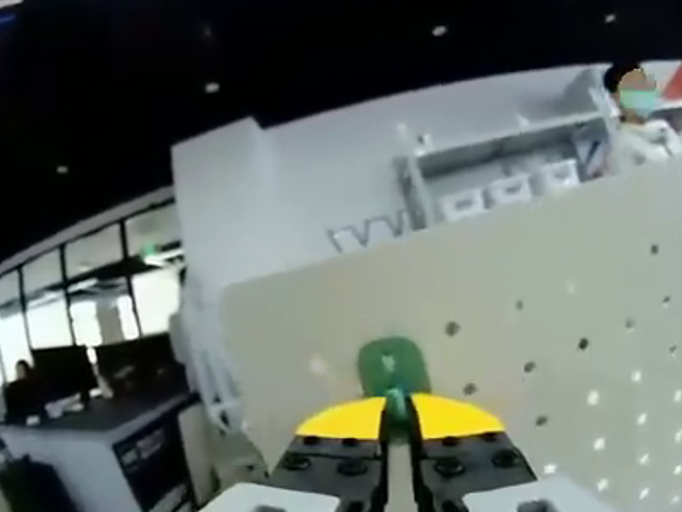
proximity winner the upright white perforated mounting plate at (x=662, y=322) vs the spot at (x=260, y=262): upright white perforated mounting plate at (x=662, y=322)
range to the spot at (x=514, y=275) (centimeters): 12.8
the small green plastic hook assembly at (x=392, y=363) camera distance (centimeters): 12.8
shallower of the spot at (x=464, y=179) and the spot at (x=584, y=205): spot at (x=584, y=205)
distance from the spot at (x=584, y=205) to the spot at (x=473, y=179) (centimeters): 261.1
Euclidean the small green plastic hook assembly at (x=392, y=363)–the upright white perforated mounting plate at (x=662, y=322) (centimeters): 12.6
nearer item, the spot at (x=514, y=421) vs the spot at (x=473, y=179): spot at (x=514, y=421)
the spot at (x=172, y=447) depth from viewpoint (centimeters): 177.4
